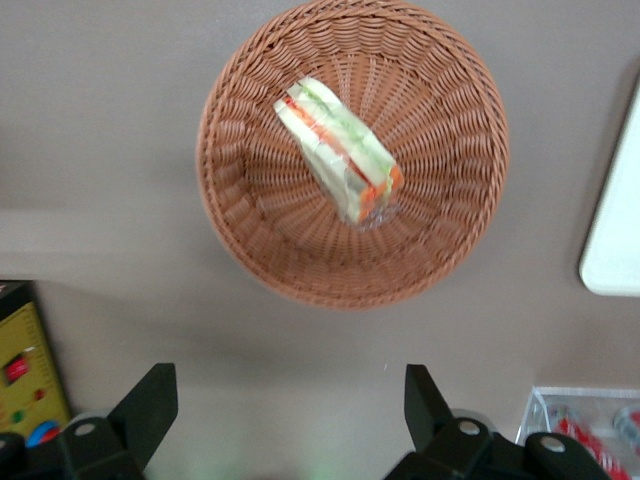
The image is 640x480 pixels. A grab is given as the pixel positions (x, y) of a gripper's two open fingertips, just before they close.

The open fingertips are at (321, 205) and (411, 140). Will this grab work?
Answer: Yes

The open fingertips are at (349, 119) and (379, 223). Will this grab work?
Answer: No

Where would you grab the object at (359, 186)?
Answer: [[321, 183], [388, 129]]

